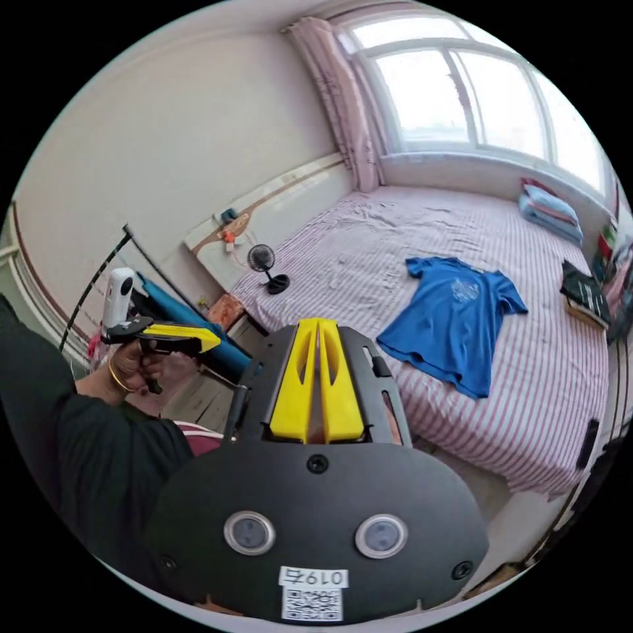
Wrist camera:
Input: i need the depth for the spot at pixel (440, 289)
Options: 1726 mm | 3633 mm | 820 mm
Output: 820 mm
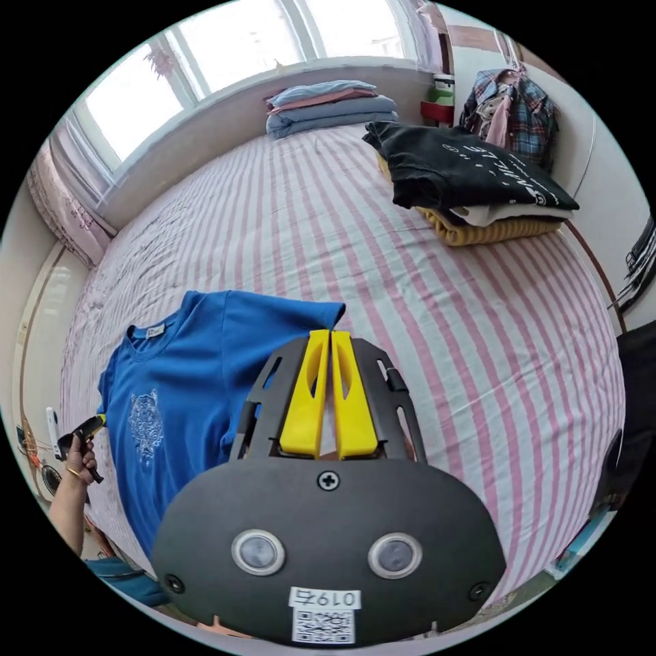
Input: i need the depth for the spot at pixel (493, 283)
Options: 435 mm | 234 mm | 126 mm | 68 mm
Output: 234 mm
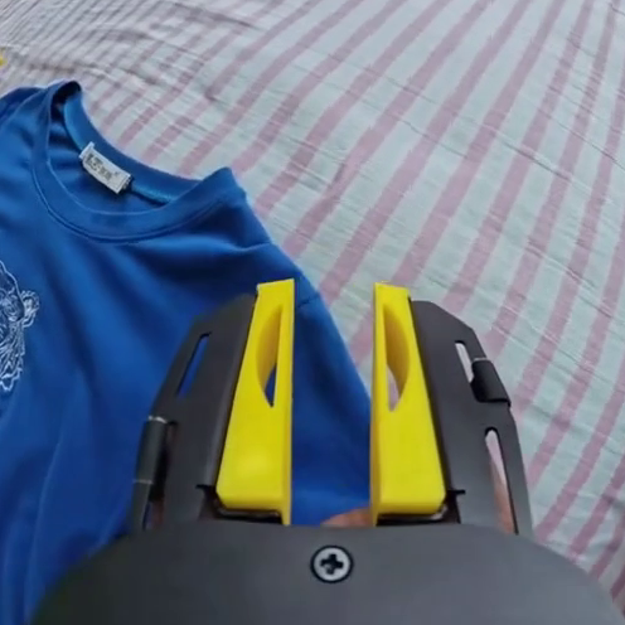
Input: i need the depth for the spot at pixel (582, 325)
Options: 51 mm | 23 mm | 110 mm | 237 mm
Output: 237 mm
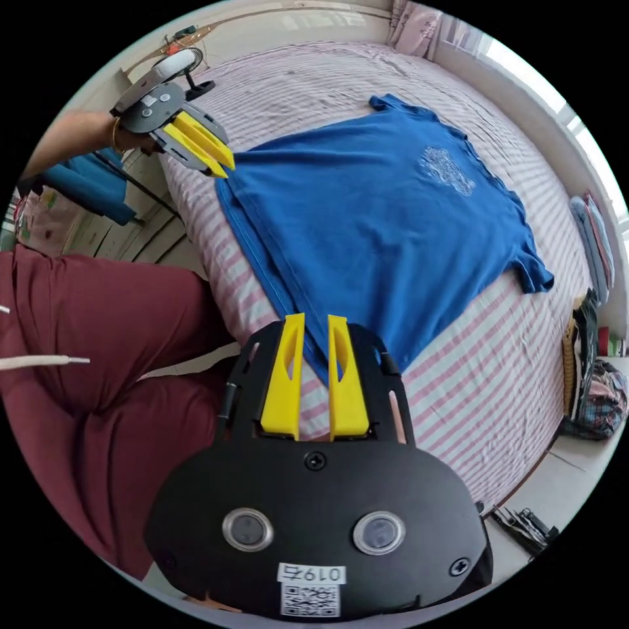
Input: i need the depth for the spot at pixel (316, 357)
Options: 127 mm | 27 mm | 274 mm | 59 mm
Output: 274 mm
